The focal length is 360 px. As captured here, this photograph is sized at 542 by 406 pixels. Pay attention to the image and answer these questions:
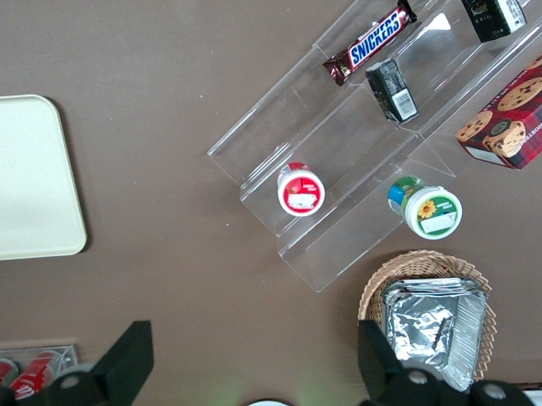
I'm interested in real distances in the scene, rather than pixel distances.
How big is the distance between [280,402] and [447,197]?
1.779ft

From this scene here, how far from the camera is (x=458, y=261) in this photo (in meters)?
0.582

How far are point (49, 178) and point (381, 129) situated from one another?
1.701 ft

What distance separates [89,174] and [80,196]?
1.57 inches

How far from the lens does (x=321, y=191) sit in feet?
1.287

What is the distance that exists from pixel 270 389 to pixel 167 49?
2.015 feet

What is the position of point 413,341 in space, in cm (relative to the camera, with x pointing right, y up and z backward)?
(23.3, -22.8, -59.1)

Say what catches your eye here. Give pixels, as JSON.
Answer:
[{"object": "tray", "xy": [25, 178]}]

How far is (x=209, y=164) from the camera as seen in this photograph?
22.26 inches

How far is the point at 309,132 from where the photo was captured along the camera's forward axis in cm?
55.3

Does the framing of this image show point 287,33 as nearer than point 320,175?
Yes

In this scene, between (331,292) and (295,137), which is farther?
(331,292)

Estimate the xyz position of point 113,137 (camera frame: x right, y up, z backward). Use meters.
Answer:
(-0.238, 0.099, -0.552)

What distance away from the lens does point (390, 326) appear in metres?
0.583

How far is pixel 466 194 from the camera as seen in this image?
23.16 inches

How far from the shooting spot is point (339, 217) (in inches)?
22.57

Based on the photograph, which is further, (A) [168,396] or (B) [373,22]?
(A) [168,396]

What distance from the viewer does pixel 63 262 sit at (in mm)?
613
